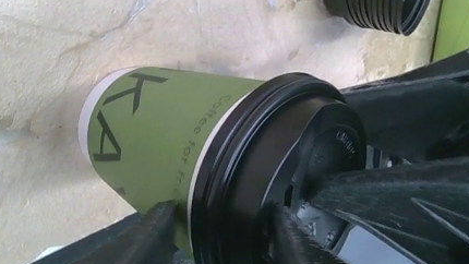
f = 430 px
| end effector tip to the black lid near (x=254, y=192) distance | 2.2 cm |
